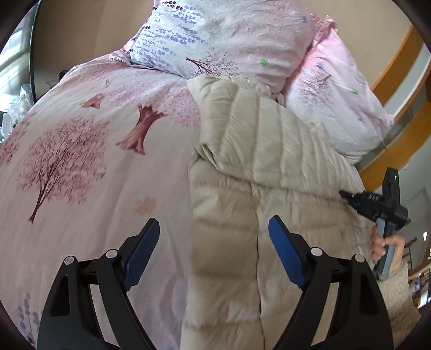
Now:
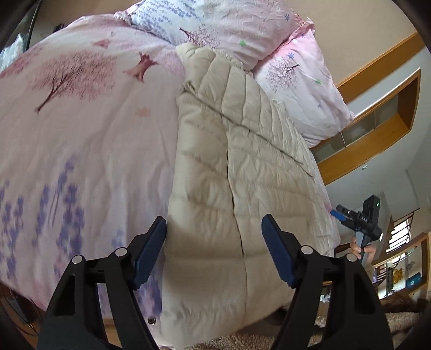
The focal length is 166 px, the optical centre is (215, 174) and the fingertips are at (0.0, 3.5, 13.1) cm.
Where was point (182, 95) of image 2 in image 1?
[195, 168]
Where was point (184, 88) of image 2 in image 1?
[198, 154]
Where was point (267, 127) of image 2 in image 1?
[311, 177]
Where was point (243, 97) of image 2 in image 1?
[279, 144]
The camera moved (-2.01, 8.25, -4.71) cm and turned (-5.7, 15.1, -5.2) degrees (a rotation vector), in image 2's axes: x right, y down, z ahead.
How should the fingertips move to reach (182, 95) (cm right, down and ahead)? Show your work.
Match in image 1: (195, 168)
Lens distortion: too large to triangulate
Estimated depth ≈ 20.7 cm
Right of the camera ≈ -4.4 cm
Down from the camera ≈ -10.8 cm
Offset = (right, down, depth) − fingertips = (-4.4, -10.8, 20.7) − (0.0, 3.5, 13.1) = (-4.4, -14.3, 7.6) cm
Between the fingers? no
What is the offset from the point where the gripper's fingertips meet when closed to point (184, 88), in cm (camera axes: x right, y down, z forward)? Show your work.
Match in image 1: (198, 154)
Lens distortion: too large to triangulate
Estimated depth ≈ 21.3 cm
Right of the camera ≈ -4.4 cm
Down from the camera ≈ -12.3 cm
Offset = (right, down, depth) − fingertips = (-4.4, -12.3, 21.3) − (0.0, 3.5, 13.1) = (-4.4, -15.8, 8.2) cm
Between the fingers? no
